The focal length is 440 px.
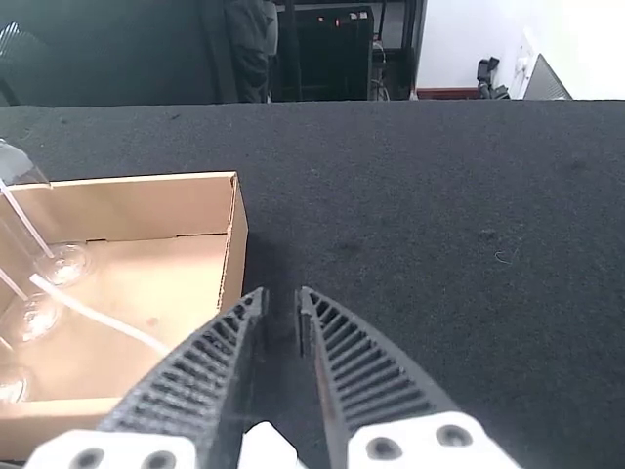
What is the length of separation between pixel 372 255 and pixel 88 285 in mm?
170

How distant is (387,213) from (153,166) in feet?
0.587

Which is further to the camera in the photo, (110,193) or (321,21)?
(321,21)

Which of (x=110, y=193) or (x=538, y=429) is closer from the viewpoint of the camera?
(x=538, y=429)

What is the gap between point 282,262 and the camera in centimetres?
26.9

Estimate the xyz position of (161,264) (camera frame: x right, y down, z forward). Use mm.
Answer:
(-88, 21, 270)

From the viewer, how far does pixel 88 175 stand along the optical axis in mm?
335

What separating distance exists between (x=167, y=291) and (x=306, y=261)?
8.3 centimetres

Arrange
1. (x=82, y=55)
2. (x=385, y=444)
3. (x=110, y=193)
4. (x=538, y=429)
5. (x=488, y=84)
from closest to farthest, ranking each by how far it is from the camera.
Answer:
(x=385, y=444) < (x=538, y=429) < (x=110, y=193) < (x=82, y=55) < (x=488, y=84)

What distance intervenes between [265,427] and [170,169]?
20.7cm

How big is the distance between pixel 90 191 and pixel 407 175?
20.7cm

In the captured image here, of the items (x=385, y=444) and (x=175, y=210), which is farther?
(x=175, y=210)

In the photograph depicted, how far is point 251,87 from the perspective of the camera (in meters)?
0.732

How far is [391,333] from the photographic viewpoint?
23.4 centimetres

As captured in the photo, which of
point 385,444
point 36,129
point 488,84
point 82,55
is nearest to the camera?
point 385,444

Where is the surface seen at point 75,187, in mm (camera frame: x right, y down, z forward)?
(-137, -25, 265)

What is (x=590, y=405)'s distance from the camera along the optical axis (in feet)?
0.667

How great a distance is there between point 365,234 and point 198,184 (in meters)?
0.107

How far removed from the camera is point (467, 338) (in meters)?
0.229

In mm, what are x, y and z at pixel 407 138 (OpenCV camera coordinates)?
(78, -70, 339)

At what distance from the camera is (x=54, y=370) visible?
0.750 feet

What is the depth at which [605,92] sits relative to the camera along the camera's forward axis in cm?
67.4

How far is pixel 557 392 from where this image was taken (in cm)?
20.8
